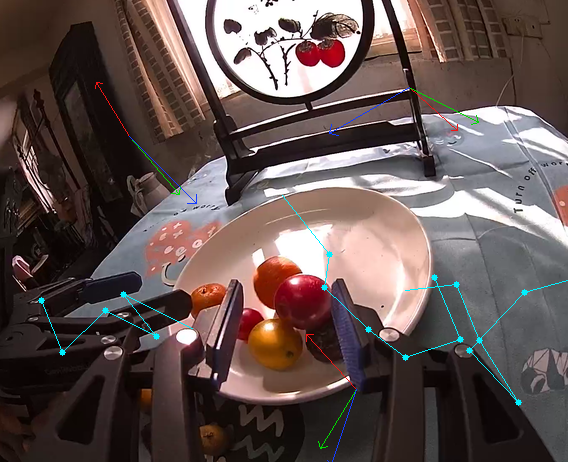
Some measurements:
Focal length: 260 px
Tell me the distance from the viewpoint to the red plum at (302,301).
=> approx. 159 mm
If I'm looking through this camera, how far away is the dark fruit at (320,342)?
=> approx. 162 mm
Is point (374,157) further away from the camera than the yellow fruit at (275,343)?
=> yes
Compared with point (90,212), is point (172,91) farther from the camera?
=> no
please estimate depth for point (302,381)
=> approx. 161 mm
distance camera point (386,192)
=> approx. 318 mm
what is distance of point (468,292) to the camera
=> approx. 164 mm
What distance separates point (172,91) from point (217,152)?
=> approx. 377 mm
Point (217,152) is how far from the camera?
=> approx. 1121 mm
